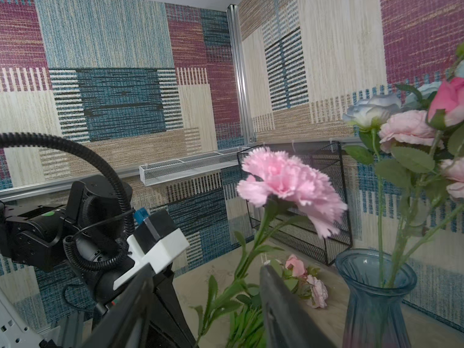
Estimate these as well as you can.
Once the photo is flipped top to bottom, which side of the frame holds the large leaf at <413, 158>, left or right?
Right

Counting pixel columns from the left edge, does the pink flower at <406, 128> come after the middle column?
Yes

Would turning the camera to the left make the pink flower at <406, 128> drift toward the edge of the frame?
Yes

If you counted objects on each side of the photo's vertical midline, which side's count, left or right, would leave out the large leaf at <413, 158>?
Left

